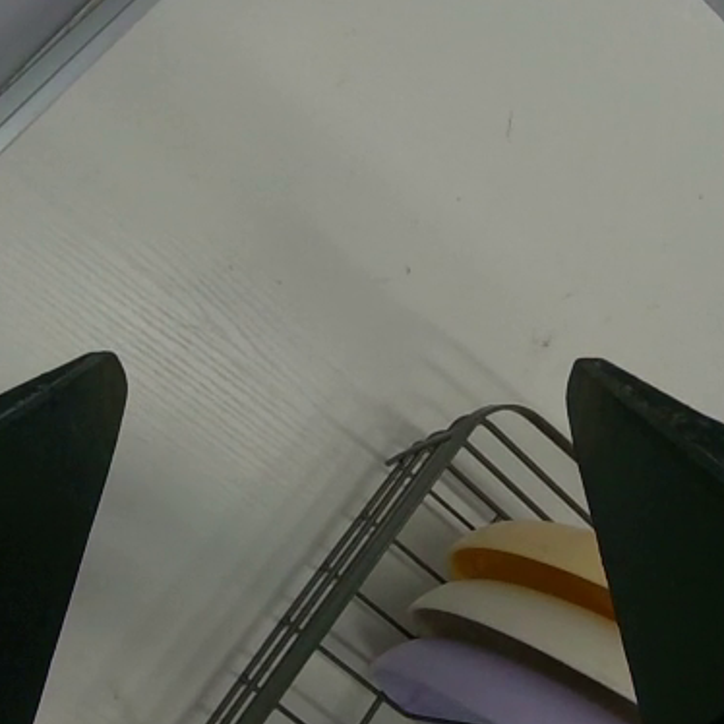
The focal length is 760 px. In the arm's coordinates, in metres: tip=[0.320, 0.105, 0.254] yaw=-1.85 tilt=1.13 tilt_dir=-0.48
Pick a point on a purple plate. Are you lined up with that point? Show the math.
Purple plate: at (452, 680)
Where the gripper would land, going straight down: (179, 408)
Error right in the image ≈ 0.080 m
Error up in the image ≈ -0.097 m
Image right, in the arm's axes = (cos(yaw), sin(yaw)) = (cos(-1.85), sin(-1.85)) = (-0.276, -0.961)
Image up, in the arm's axes = (-sin(yaw), cos(yaw)) = (0.961, -0.276)
Move = error right * image right + error up * image up = 0.080 * (-0.276, -0.961) + (-0.097) * (0.961, -0.276) = (-0.115, -0.050) m
Target = tip + move = (0.320, 0.105) + (-0.115, -0.050) = (0.205, 0.055) m
Distance to move = sqrt((-0.115)^2 + (-0.050)^2) = 0.125 m
Lined up (within 0.02 m)? 0.125 >= 0.02, so no
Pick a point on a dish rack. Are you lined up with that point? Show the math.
Dish rack: at (473, 473)
Where the gripper would land, going straight down: (179, 408)
Error right in the image ≈ 0.157 m
Error up in the image ≈ -0.033 m
Image right, in the arm's axes = (cos(yaw), sin(yaw)) = (cos(-1.85), sin(-1.85)) = (-0.276, -0.961)
Image up, in the arm's axes = (-sin(yaw), cos(yaw)) = (0.961, -0.276)
Move = error right * image right + error up * image up = 0.157 * (-0.276, -0.961) + (-0.033) * (0.961, -0.276) = (-0.075, -0.142) m
Target = tip + move = (0.320, 0.105) + (-0.075, -0.142) = (0.245, -0.037) m
Distance to move = sqrt((-0.075)^2 + (-0.142)^2) = 0.161 m
Lined up (within 0.02 m)? 0.161 >= 0.02, so no
